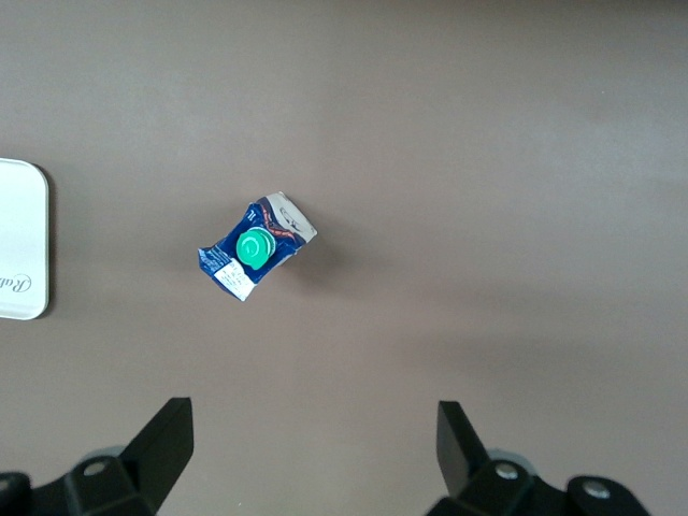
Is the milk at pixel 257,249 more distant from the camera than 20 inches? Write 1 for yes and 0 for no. 0
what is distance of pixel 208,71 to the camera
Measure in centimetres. 53 centimetres
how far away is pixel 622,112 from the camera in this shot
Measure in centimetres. 53 centimetres
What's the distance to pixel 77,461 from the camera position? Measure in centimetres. 64 centimetres
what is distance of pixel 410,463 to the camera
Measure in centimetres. 63 centimetres
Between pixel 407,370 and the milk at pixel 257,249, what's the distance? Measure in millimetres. 334 millimetres
